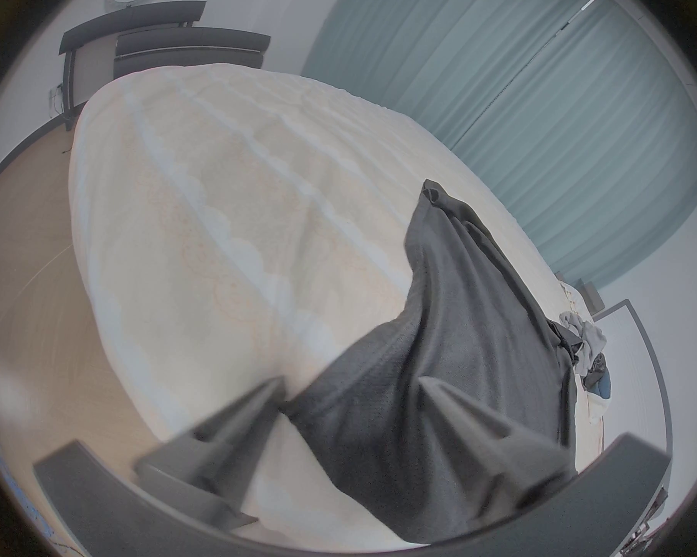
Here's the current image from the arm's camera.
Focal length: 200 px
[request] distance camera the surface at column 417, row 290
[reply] 140 millimeters
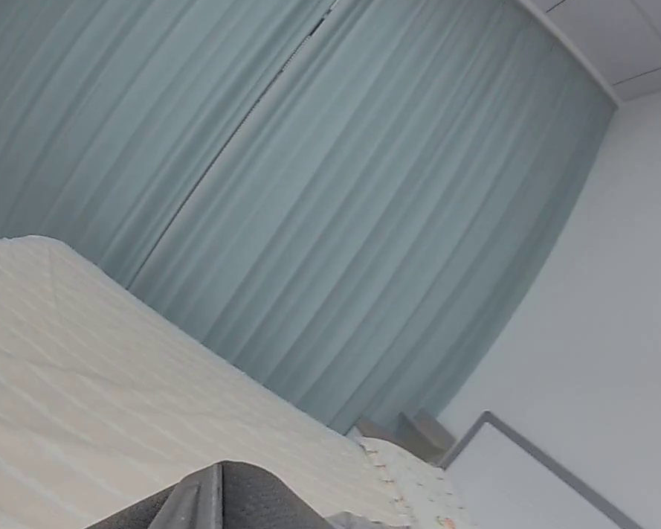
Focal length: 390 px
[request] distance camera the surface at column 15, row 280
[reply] 752 millimeters
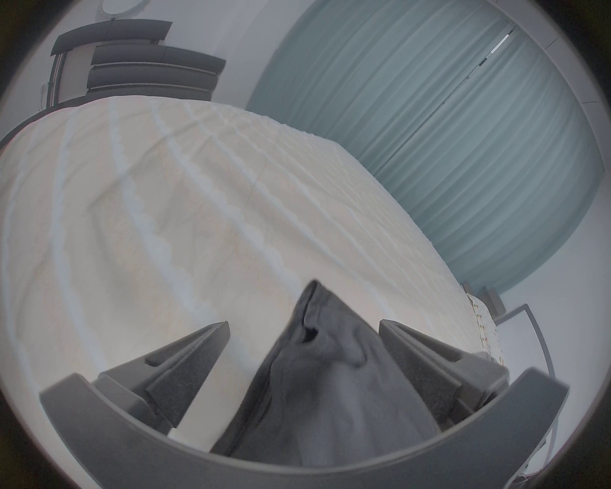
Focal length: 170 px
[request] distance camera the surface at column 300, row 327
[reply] 127 millimeters
